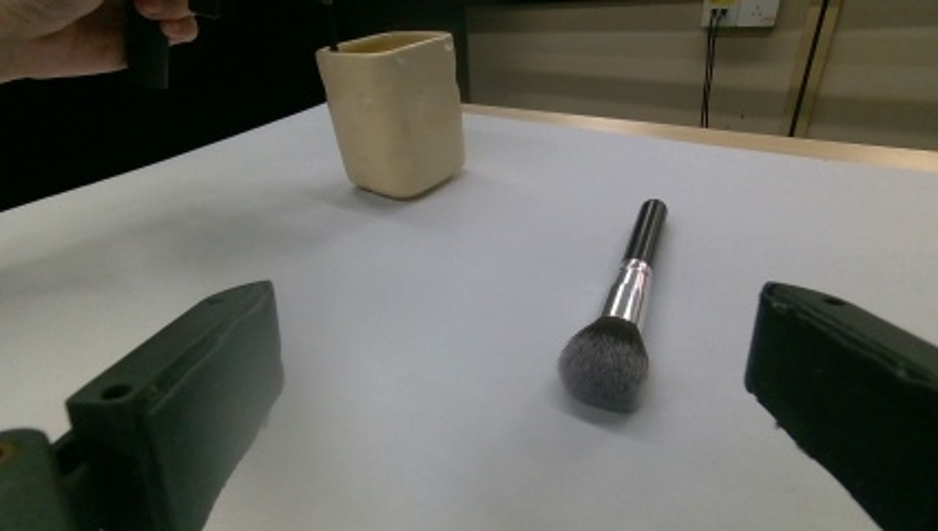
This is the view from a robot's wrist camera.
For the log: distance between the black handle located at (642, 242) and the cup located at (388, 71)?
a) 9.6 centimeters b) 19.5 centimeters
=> b) 19.5 centimeters
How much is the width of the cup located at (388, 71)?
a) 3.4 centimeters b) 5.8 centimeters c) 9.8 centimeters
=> c) 9.8 centimeters
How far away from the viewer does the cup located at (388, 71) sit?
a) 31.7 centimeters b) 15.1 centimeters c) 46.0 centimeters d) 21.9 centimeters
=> a) 31.7 centimeters
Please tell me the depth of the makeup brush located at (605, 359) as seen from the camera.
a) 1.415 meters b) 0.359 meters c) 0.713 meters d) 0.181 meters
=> d) 0.181 meters
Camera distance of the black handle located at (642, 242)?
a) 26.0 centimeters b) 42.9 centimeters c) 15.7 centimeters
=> a) 26.0 centimeters
